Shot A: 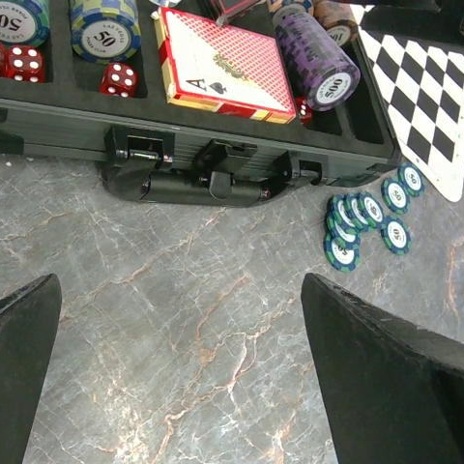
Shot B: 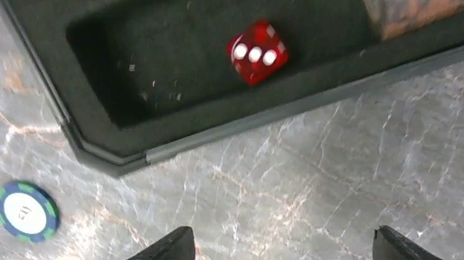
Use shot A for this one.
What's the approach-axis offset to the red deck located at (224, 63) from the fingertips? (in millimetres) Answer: 167 mm.
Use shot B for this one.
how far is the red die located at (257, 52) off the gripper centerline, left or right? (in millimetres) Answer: 9 mm to the left.
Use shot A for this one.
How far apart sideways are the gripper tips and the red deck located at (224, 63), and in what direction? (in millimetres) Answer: 27 mm to the right.
